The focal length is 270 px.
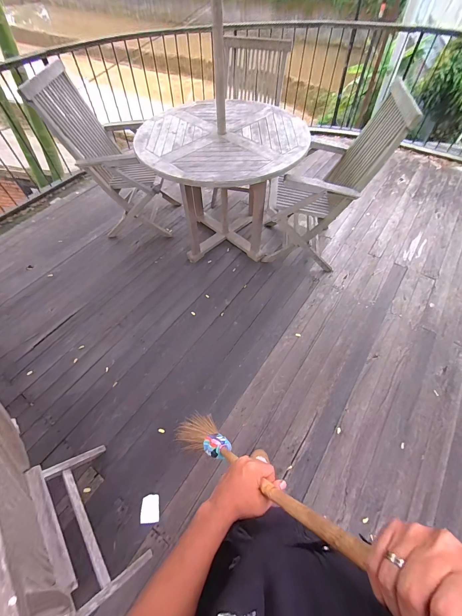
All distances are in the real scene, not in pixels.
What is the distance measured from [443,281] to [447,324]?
35.9 cm

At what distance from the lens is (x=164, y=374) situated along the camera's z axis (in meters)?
1.541

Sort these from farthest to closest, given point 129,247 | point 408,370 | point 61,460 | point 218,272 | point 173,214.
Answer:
point 173,214, point 129,247, point 218,272, point 408,370, point 61,460

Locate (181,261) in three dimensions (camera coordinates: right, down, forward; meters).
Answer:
(-0.376, -0.353, 2.036)

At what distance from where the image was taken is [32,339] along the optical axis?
66.41 inches

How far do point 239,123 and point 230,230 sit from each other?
0.723m

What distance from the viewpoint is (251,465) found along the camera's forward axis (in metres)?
0.469

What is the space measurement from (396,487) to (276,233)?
1.770m

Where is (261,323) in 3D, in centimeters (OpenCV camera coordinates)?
(20.0, 9.8, 172.9)

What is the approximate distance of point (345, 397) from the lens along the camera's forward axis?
4.775 ft

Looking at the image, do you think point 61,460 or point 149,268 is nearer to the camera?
point 61,460

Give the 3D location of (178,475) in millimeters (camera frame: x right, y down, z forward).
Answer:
(-246, 785, 1248)

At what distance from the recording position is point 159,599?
1.089 ft

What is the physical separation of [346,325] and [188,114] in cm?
170.7

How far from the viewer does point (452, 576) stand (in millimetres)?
192

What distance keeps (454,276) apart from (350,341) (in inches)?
40.00

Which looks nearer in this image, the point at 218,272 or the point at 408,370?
the point at 408,370

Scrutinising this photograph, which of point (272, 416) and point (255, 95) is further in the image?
point (255, 95)

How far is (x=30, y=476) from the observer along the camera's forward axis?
0.900m

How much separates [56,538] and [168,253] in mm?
1690

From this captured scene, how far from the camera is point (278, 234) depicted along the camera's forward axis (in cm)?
216.3

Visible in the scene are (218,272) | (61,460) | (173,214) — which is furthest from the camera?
(173,214)

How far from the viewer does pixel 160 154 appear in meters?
1.431
